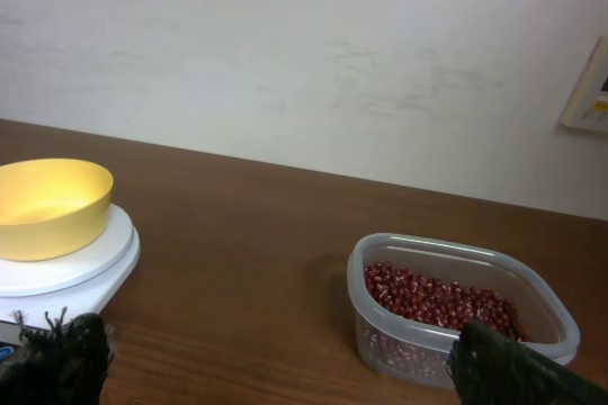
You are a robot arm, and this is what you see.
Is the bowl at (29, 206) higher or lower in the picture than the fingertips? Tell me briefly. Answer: The bowl at (29, 206) is higher in the picture.
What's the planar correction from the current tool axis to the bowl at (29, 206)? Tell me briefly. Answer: You'd move 25.2 centimetres to the left and 8.0 centimetres down.
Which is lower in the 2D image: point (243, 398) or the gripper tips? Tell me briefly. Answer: Point (243, 398) is lower in the 2D image.
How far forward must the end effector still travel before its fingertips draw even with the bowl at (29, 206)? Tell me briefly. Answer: 24.7 centimetres in the pointing direction.
